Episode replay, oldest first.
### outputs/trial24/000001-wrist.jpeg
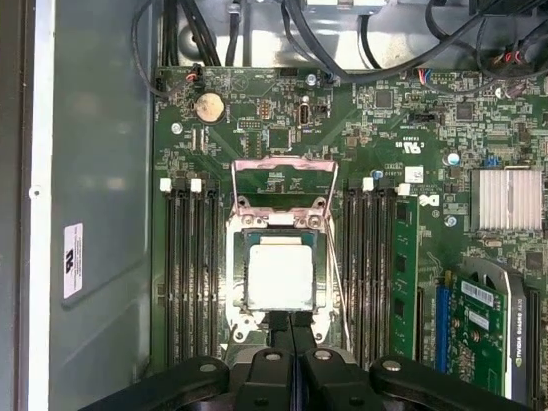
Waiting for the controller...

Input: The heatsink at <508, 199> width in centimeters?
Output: 4.7 centimetres.
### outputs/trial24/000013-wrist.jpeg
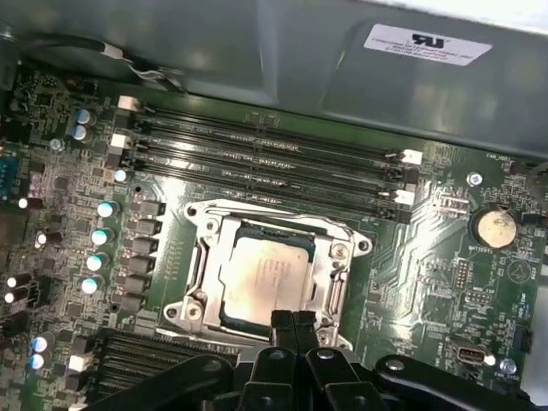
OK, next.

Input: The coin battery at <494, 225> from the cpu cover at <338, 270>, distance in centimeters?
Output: 8.5 centimetres.
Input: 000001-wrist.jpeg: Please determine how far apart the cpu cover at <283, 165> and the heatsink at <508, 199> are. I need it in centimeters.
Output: 15.7 centimetres.
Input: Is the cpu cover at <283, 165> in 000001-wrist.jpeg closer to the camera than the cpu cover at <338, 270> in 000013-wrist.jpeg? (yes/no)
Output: No.
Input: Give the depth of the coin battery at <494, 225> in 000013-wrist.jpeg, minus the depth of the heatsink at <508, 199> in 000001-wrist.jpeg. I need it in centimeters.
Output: -6.6 centimetres.
